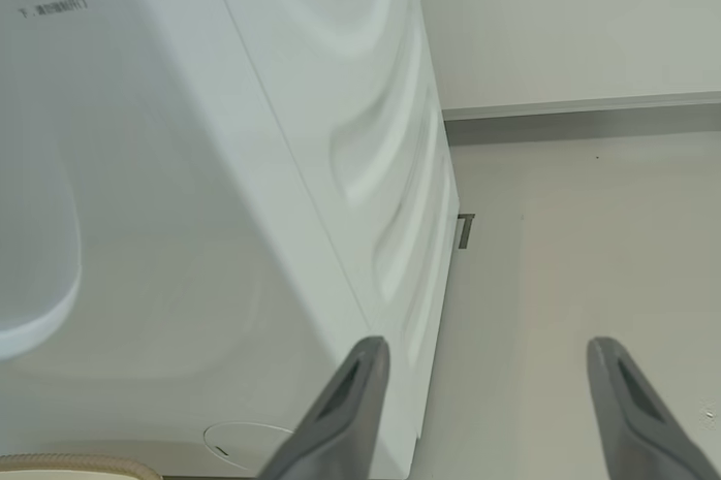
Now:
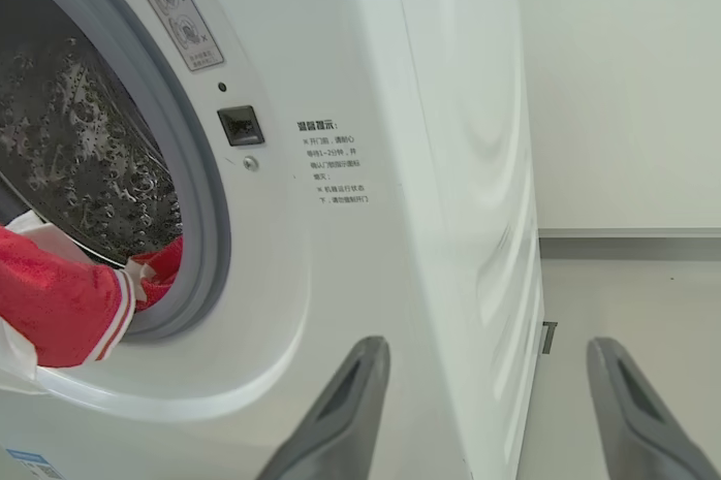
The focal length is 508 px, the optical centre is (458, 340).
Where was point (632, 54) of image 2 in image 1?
out of view
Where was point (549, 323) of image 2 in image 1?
[465, 216]
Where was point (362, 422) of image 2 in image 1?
on the gripper
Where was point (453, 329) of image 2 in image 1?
[289, 207]
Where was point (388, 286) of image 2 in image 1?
[165, 144]
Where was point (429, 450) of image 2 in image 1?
[294, 365]
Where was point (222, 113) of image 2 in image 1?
out of view
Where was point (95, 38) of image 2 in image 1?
out of view
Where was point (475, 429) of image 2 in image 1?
[351, 335]
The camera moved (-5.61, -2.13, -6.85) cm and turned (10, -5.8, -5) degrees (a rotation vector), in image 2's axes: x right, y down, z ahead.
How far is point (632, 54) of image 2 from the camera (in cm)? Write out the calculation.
In image 1: out of view, so can't triangulate
Estimated depth ≈ 75.9 cm
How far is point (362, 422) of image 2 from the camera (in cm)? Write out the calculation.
In image 1: it moves with the camera, so can't triangulate
Estimated depth ≈ 9.0 cm
